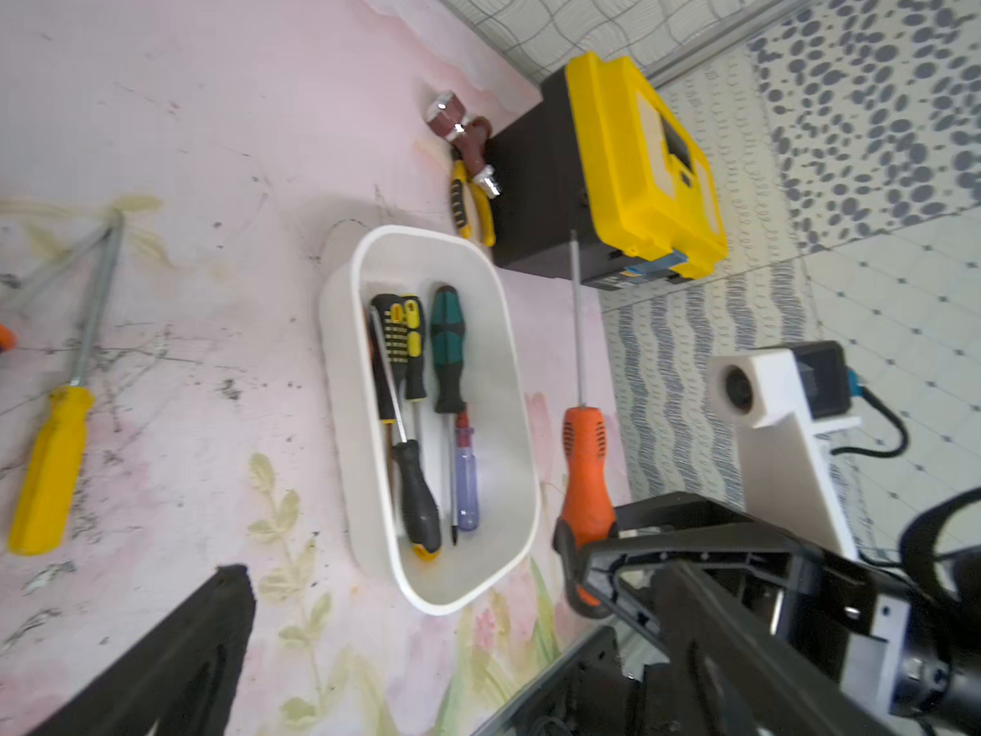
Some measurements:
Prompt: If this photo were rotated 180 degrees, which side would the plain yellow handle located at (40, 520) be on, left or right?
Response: right

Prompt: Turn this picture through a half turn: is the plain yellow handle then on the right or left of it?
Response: right

